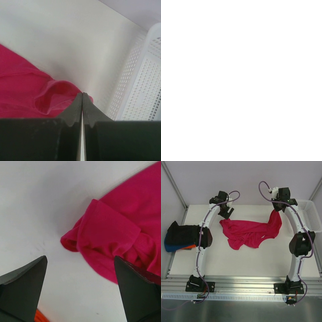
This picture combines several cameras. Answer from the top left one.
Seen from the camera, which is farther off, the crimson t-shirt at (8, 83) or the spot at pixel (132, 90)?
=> spot at pixel (132, 90)
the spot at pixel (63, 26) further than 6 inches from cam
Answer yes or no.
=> Yes
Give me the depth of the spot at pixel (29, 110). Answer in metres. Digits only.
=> 0.314
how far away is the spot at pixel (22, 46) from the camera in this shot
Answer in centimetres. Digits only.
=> 31.4
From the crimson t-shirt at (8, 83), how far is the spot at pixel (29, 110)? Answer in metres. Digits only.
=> 0.076
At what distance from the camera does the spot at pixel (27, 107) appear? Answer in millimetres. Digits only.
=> 312
